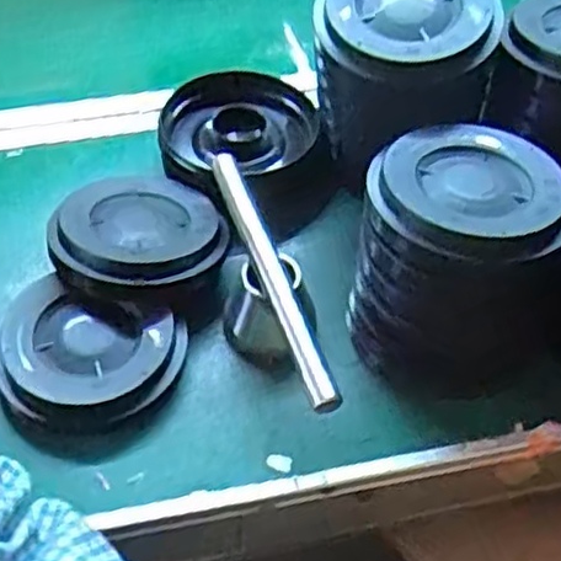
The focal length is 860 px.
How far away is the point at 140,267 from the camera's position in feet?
1.83

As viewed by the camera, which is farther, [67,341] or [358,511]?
[358,511]

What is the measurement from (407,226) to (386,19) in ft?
0.52

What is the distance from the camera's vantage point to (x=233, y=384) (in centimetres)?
56.7

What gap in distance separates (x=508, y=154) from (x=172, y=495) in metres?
0.29

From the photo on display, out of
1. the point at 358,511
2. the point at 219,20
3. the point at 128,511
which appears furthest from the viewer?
the point at 219,20

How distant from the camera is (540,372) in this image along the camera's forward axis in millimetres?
553

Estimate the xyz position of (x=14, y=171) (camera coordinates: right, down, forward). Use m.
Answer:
(-0.212, -0.087, 0.675)

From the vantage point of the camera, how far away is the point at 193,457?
53.2cm

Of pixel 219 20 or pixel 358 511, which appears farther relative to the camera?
pixel 219 20

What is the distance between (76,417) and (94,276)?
0.298 ft

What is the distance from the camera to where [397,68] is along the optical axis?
562mm

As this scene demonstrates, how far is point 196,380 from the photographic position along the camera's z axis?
56.4 cm

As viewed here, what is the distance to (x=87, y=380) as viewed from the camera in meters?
0.53

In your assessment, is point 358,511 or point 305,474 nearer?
point 305,474

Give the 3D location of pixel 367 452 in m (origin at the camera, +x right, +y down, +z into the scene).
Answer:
(0.053, 0.104, 0.539)

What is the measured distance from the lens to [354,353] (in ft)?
1.97

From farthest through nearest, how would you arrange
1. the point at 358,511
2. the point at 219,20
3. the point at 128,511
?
the point at 219,20
the point at 358,511
the point at 128,511

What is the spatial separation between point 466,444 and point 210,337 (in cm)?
17.8

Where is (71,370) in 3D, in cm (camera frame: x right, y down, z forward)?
(-13.1, 5.6, 53.8)

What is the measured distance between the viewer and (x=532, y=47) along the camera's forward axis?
595 millimetres

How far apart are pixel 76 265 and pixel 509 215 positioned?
0.894ft

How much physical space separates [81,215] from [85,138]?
145 millimetres
